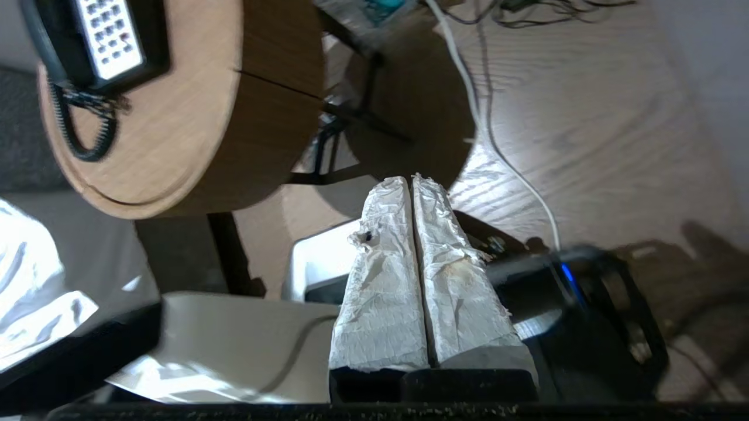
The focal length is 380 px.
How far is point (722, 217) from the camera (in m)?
0.659
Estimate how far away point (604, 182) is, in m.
0.751
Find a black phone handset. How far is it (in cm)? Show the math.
Pixel: (100, 40)
Opposite edges: (47, 81), (166, 71)
Apparent size = sqrt((166 - 47)^2 + (81 - 71)^2) = 119 px
True size: about 14.0 cm
Distance from the camera = focal length * true size / apparent size = 380 * 14.0 / 119 = 44.7 cm
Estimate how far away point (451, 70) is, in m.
0.863
